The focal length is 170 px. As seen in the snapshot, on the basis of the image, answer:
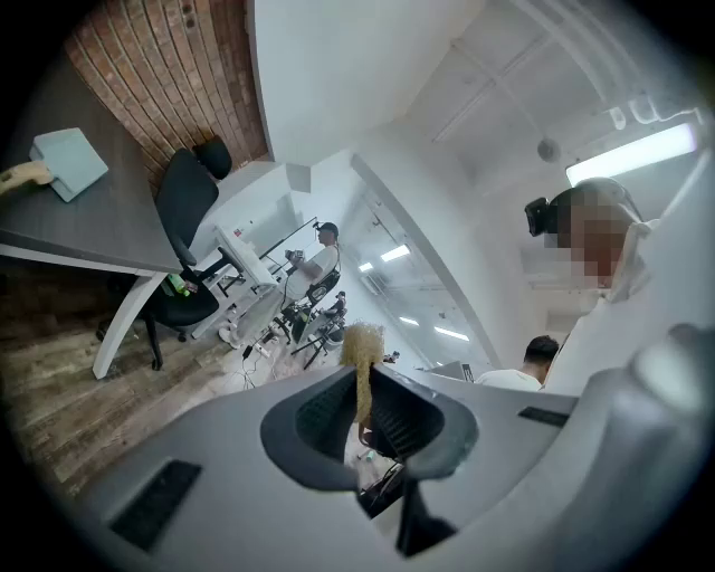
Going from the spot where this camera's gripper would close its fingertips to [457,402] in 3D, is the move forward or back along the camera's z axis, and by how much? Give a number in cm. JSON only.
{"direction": "back", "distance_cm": 5.5}

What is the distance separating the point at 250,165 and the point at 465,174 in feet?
6.066

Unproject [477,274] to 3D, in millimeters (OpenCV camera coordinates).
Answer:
(1140, -89, 1461)

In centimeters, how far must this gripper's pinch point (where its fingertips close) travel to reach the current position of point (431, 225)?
160.4

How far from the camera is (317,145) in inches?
42.13

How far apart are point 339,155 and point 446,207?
1.100 metres

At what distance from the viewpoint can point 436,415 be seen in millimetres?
54

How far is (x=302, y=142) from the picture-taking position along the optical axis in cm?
95.8

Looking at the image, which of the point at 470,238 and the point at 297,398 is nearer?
the point at 297,398

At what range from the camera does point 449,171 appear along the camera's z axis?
53.59 inches

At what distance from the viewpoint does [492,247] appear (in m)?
1.365

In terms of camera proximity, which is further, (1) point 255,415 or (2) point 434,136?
(2) point 434,136

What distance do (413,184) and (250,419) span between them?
1784 millimetres

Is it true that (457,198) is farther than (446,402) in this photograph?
Yes

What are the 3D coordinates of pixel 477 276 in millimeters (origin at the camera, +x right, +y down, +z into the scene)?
(1143, -67, 1466)

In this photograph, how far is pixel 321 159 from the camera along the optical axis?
121.0 cm

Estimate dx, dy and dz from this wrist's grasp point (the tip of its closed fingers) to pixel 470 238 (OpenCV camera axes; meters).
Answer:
(1.031, -0.479, 1.298)

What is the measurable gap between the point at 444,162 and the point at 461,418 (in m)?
1.975

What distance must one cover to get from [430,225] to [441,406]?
1636mm

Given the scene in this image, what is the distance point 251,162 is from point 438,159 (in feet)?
5.403

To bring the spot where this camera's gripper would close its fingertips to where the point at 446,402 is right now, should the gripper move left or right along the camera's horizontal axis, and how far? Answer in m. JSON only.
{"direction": "right", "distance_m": 0.027}

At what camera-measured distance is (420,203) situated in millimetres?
1443

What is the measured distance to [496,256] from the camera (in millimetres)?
1369

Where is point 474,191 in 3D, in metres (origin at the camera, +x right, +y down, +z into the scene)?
(1.090, -0.887, 1.330)

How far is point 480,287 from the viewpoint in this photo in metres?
1.485
